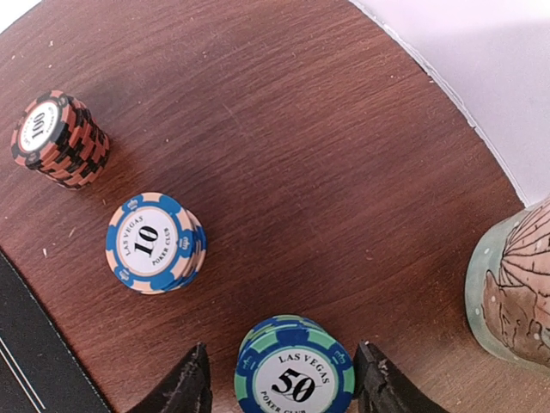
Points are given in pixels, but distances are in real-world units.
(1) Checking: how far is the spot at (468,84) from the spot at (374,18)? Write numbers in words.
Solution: ninety-one millimetres
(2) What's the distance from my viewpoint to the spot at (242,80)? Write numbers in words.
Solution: one hundred fifty millimetres
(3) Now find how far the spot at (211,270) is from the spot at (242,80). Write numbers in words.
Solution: one hundred one millimetres
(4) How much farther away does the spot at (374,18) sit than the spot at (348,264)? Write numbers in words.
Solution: forty-four millimetres
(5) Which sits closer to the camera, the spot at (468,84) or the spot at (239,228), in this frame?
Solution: the spot at (239,228)
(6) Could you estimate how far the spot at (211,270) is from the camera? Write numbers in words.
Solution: one hundred twenty-three millimetres
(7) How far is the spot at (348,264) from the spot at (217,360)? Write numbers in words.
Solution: seventy-one millimetres
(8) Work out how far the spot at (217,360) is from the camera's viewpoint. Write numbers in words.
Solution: one hundred twelve millimetres
